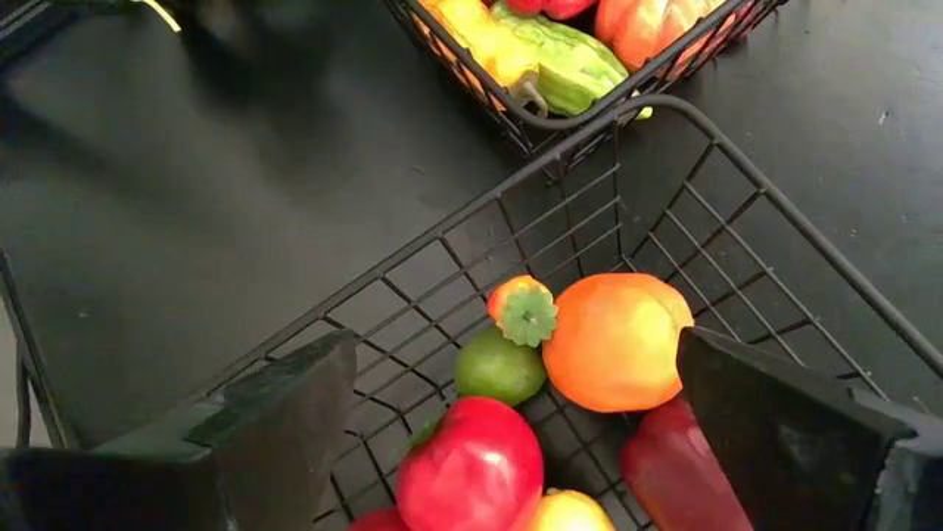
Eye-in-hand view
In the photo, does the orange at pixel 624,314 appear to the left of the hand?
No.
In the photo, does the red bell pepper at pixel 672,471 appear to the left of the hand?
No.
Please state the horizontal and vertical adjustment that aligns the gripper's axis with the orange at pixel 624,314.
Shift 57 mm right and 44 mm down.
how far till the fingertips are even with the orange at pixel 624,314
Around 107 mm forward.
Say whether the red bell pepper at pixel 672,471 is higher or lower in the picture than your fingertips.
In the picture, the red bell pepper at pixel 672,471 appears lower than the fingertips.
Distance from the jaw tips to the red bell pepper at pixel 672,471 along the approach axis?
Still 75 mm.
